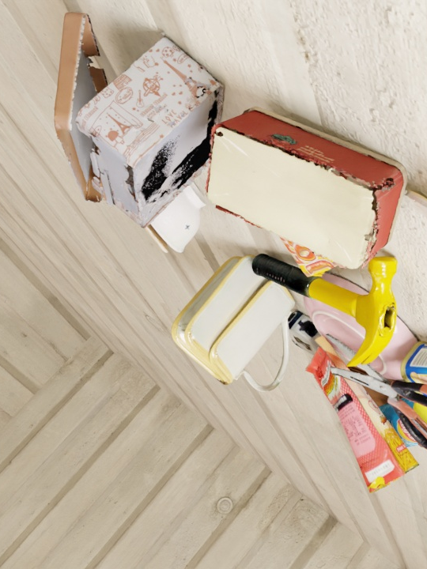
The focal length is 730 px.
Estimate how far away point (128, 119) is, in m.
0.69
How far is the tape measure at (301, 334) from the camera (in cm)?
110.3
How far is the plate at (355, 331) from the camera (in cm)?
94.4
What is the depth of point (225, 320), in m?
1.00
